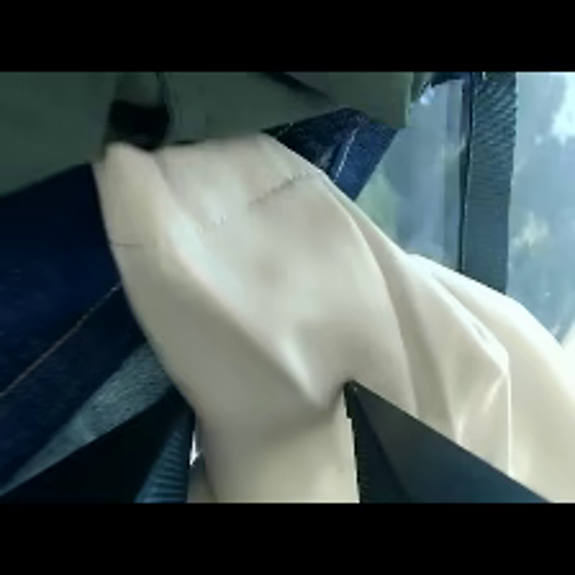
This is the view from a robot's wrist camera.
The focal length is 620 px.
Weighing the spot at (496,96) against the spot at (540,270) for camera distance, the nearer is the spot at (496,96).
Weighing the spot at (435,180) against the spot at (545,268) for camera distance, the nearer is the spot at (435,180).
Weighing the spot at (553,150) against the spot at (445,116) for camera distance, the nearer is the spot at (445,116).
